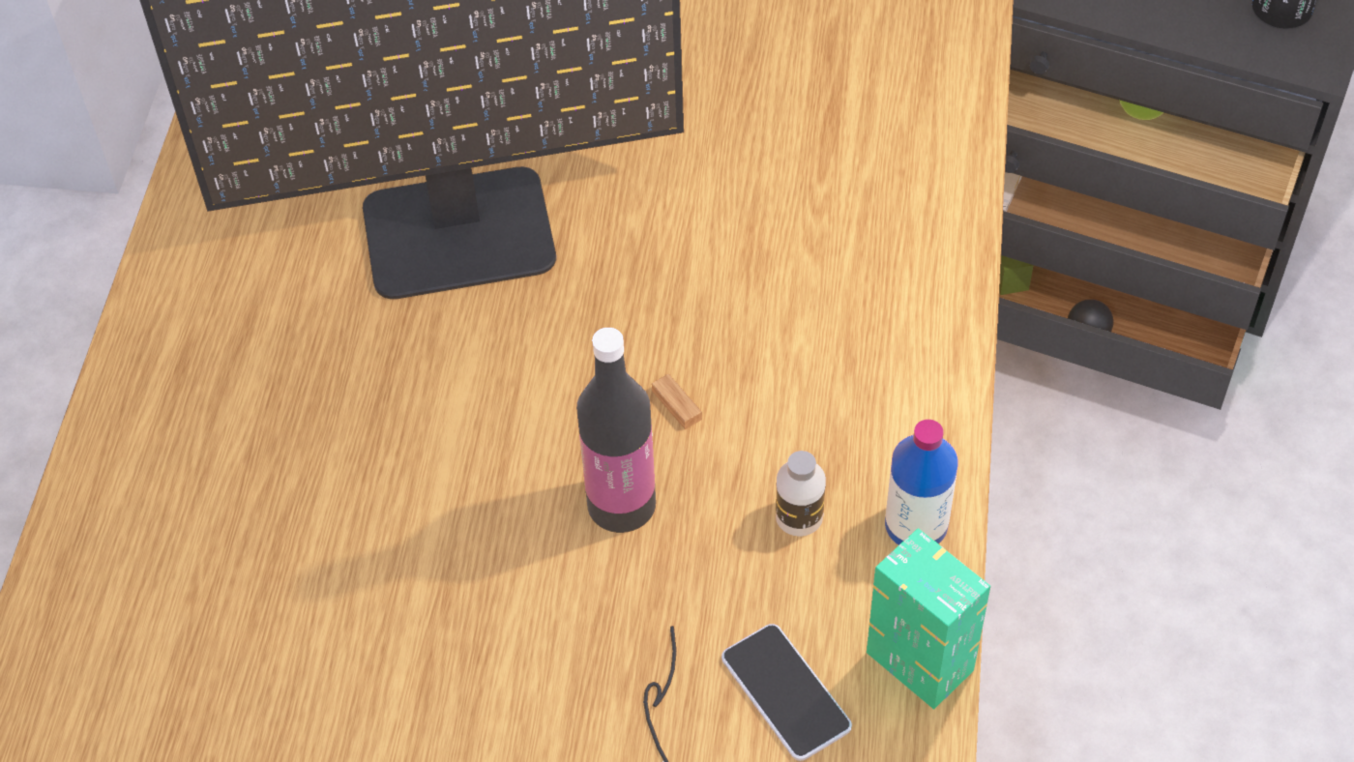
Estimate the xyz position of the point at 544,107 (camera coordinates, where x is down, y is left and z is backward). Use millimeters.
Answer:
(-311, 151, -2355)

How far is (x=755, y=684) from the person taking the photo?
2136 millimetres

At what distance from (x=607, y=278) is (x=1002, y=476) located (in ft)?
2.804

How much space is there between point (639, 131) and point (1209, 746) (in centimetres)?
115.5

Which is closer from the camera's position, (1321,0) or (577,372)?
(577,372)

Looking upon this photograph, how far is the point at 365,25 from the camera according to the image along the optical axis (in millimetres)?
2200

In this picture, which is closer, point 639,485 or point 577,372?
point 639,485

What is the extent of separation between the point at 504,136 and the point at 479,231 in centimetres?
15.9

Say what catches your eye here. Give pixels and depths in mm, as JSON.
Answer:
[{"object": "block", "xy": [676, 401], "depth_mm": 2335}]

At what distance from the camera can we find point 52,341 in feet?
10.620

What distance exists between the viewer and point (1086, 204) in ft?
10.028

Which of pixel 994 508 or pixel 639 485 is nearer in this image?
pixel 639 485

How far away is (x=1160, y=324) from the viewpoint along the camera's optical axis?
305.4cm

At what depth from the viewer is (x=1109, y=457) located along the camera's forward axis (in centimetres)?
306.5

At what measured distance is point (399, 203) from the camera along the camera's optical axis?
99.41 inches

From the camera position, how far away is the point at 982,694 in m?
2.844

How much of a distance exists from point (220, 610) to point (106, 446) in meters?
0.265

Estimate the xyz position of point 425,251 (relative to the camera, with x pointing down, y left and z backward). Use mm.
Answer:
(-155, 302, -2480)
